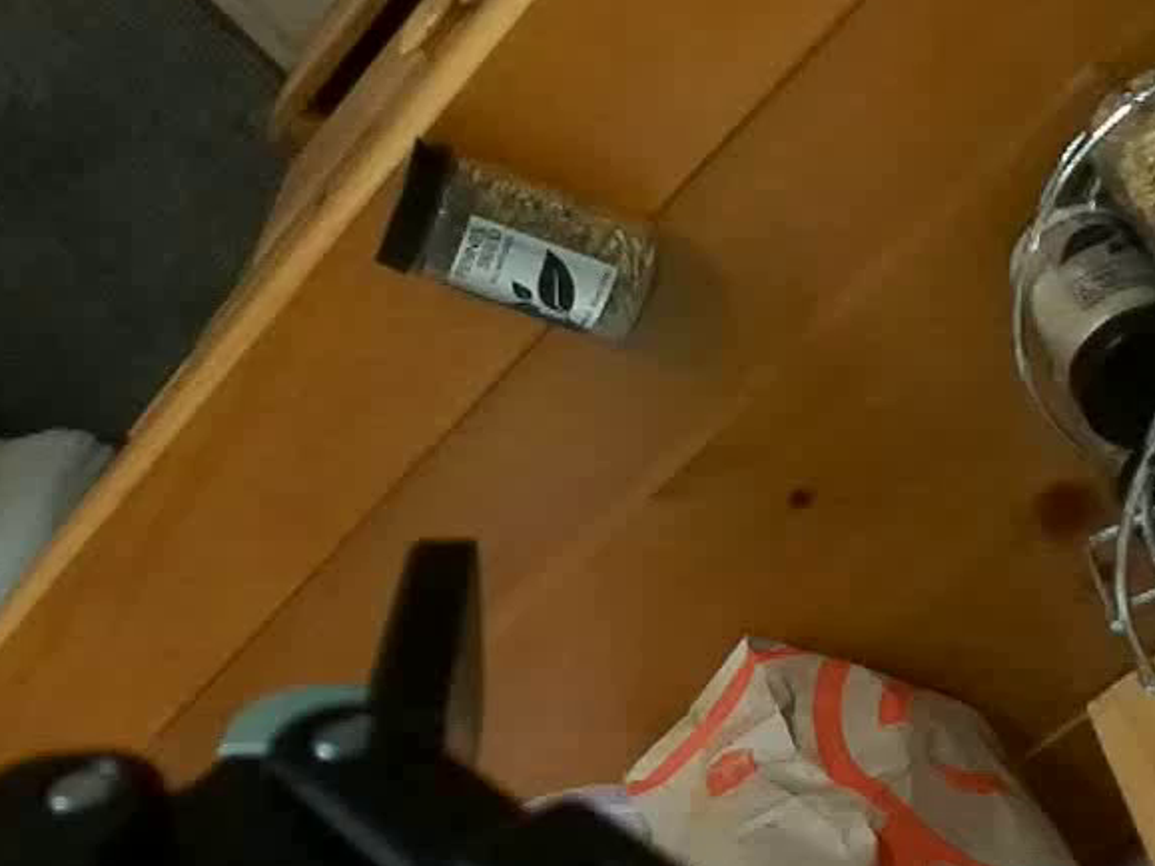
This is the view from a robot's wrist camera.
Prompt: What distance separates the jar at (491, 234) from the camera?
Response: 476 mm

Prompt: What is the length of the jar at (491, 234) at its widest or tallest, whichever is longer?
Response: 87 mm

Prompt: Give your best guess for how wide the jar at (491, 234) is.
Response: 41 mm

